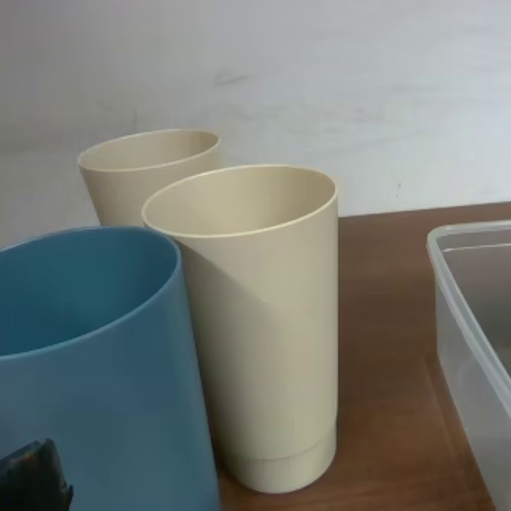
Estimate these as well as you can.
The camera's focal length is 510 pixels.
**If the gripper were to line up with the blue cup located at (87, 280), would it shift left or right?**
left

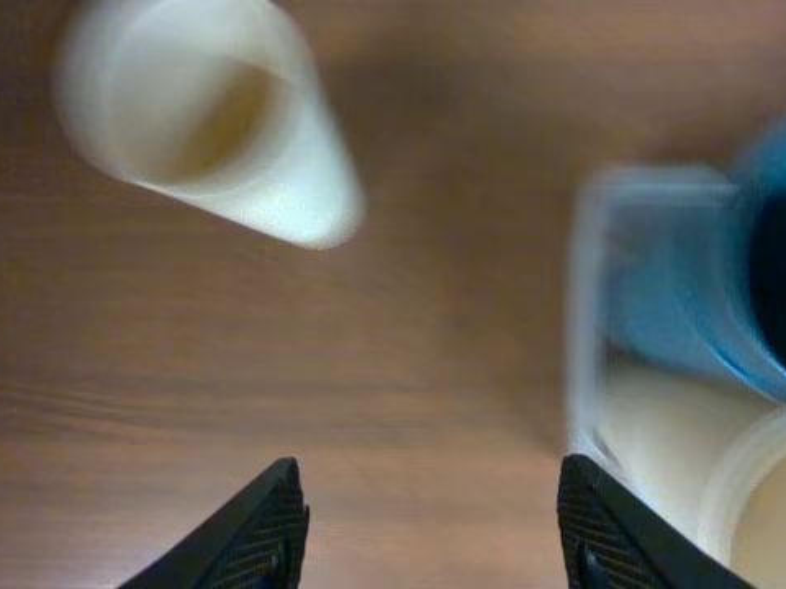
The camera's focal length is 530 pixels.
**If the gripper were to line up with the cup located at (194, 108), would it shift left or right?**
left

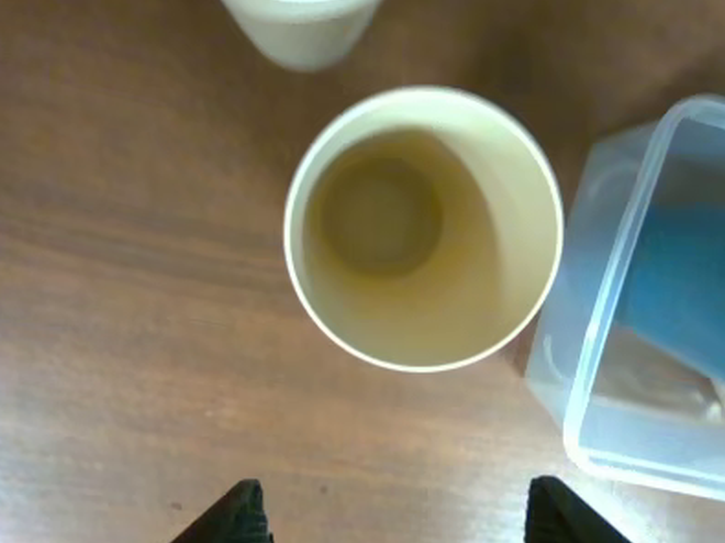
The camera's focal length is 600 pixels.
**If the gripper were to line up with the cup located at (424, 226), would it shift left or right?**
right

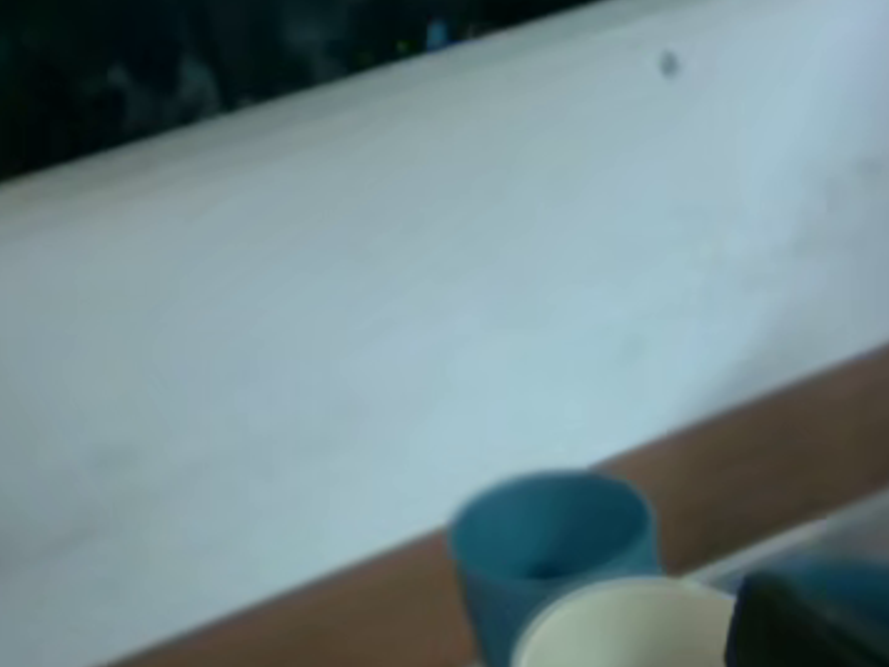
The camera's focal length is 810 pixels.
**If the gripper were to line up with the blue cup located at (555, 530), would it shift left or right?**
right

